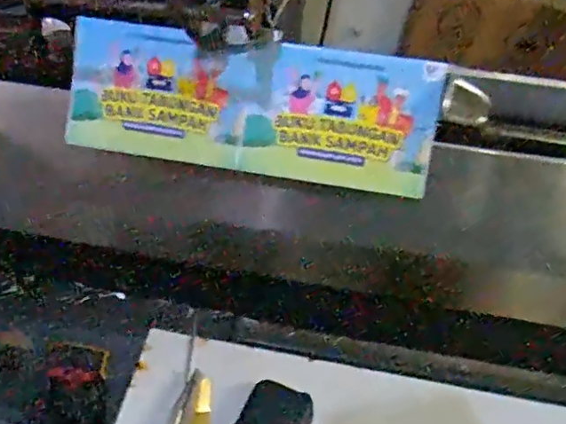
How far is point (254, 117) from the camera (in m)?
0.471
